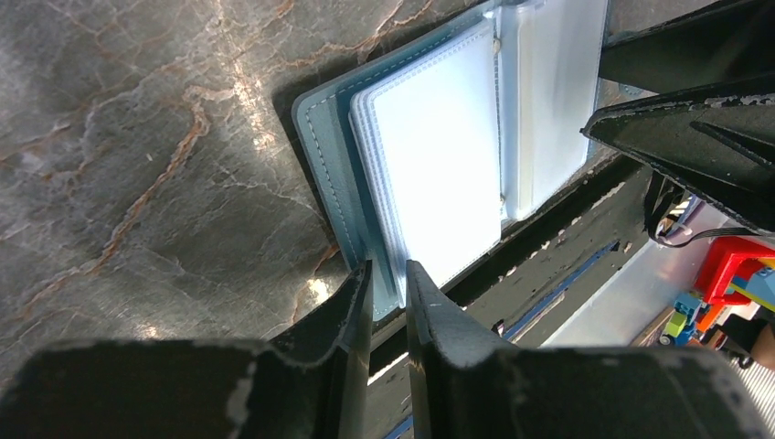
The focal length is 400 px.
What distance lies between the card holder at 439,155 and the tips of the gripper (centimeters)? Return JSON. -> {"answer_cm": 5}
